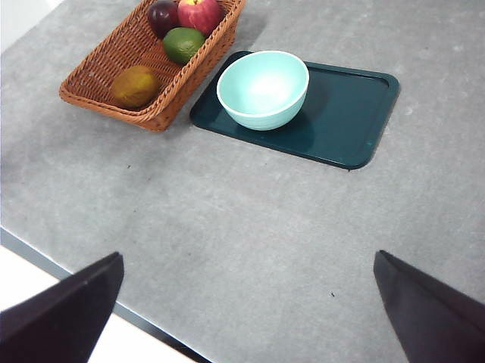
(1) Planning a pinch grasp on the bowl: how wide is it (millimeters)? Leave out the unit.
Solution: 116
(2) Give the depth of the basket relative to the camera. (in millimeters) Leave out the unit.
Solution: 555
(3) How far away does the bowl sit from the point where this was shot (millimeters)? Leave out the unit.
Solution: 493
